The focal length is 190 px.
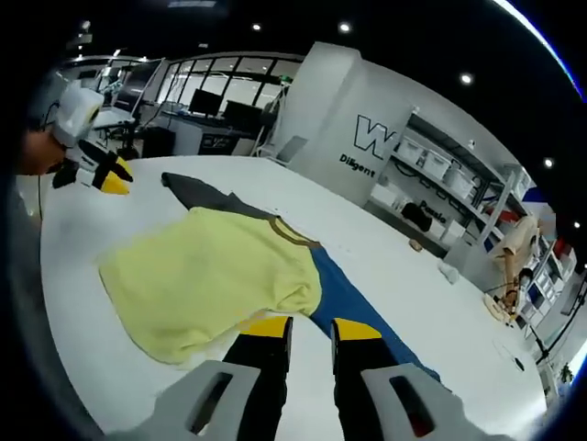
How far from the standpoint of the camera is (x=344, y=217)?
76.0 cm

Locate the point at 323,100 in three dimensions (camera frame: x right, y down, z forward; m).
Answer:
(0.244, -1.706, 2.131)

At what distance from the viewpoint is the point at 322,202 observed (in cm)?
79.6

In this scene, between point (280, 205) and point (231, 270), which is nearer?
point (231, 270)

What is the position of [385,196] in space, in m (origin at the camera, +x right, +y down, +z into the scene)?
(0.861, -0.364, 1.918)

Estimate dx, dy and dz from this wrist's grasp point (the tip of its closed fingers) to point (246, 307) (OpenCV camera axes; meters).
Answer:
(-0.079, 0.033, 0.076)

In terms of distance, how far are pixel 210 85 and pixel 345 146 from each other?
149.72 inches

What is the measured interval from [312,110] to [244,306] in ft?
8.583

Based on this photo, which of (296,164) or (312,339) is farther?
(296,164)

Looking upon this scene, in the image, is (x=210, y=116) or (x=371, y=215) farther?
(x=210, y=116)

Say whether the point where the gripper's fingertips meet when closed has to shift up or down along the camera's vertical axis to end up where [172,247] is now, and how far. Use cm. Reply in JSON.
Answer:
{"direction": "up", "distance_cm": 3.1}

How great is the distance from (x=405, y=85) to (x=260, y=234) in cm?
297.1

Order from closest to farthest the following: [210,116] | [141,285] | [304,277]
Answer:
[141,285] → [304,277] → [210,116]

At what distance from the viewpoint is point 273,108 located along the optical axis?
2.236 metres

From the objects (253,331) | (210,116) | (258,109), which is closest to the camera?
(253,331)

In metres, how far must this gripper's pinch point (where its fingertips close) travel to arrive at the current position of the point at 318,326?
0.158

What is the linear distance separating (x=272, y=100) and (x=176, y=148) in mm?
1434

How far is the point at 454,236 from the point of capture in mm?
1760

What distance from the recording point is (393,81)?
6.363 ft

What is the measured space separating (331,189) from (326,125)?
936 millimetres

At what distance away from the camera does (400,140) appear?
5.744ft

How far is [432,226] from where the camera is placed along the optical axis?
1837 millimetres

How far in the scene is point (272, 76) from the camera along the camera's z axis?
9.404 feet

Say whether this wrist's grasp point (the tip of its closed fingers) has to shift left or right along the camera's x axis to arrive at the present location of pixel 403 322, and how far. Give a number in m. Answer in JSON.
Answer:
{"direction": "right", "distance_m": 0.194}

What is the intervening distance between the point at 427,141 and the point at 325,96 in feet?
4.919

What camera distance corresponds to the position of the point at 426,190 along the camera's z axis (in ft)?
7.359

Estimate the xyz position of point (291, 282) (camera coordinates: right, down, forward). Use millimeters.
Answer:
(-19, 75, 273)
